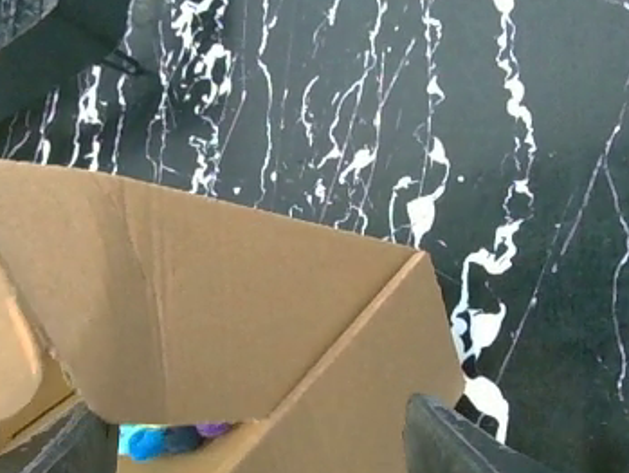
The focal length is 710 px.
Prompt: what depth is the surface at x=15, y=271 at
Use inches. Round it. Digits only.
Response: 5

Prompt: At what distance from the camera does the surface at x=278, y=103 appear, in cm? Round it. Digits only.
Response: 40

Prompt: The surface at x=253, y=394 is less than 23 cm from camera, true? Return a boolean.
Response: True

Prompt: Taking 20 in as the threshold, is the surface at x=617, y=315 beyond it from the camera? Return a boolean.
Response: False

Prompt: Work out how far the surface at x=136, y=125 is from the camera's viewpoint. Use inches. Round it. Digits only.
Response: 19

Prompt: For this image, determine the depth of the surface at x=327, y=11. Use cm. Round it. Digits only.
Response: 40

